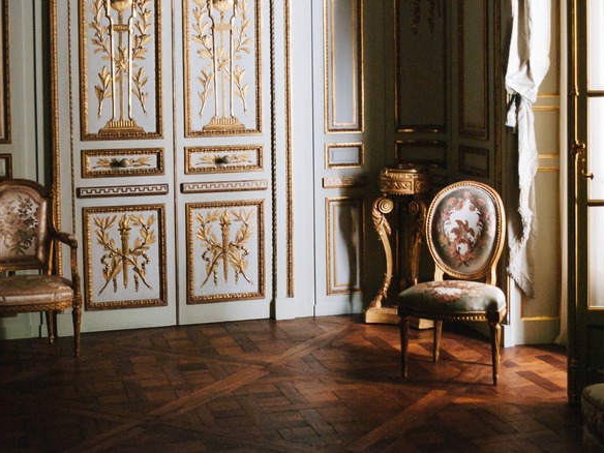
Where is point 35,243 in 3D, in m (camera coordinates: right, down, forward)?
(-1.36, 0.09, 5.66)

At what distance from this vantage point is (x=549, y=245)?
18.0ft

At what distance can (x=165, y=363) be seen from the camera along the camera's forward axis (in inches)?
207

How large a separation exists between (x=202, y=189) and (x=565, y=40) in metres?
2.06

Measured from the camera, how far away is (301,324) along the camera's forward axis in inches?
239

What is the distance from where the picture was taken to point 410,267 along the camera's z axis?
6028 millimetres

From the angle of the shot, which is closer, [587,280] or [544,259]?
[587,280]

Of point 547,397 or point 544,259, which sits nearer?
point 547,397

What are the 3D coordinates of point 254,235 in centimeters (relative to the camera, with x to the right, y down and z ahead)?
(-26, 5, 615)

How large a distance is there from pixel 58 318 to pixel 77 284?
0.43 meters

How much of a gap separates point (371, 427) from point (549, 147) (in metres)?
1.93

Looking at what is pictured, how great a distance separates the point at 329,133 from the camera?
6229 mm

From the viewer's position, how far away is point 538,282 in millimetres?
5503

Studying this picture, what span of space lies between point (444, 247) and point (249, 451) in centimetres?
164

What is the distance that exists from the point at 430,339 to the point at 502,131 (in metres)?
1.13

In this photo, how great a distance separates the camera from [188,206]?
600 cm

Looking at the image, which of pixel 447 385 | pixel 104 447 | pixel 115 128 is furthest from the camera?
pixel 115 128

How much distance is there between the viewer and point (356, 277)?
6.34 metres

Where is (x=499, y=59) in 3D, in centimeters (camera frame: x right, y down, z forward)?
(97, -82, 542)

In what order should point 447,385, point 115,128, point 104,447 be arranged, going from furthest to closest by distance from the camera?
point 115,128
point 447,385
point 104,447

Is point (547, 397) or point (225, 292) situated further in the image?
point (225, 292)

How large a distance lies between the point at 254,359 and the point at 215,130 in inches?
54.1

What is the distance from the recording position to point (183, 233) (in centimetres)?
600
